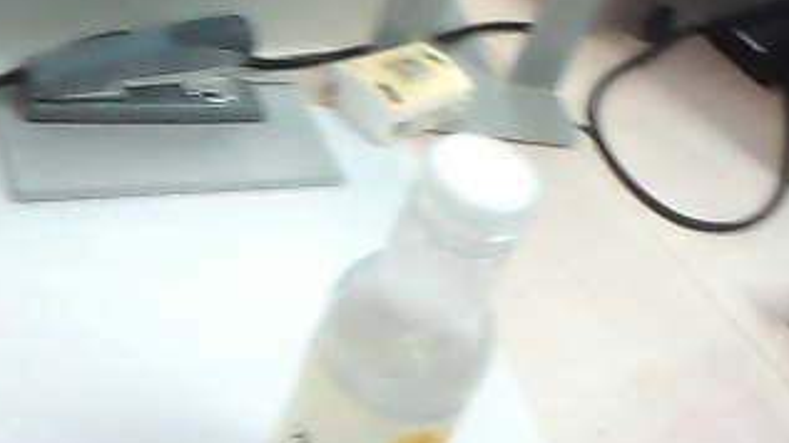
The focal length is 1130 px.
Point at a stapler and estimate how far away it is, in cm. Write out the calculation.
Pixel: (165, 73)
Opposite edges: (24, 80), (238, 68)
Apparent span = √((238 − 24)² + (80 − 68)²) = 214 px
Actual span ≈ 11.3 cm
Depth = focal length × actual span ÷ apparent span = 1130 × 11.3 ÷ 214 = 59.7 cm
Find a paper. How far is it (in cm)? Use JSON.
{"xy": [53, 391], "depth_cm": 47.7}
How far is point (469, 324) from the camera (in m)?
0.392
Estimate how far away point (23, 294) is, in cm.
51.1
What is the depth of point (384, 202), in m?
0.653
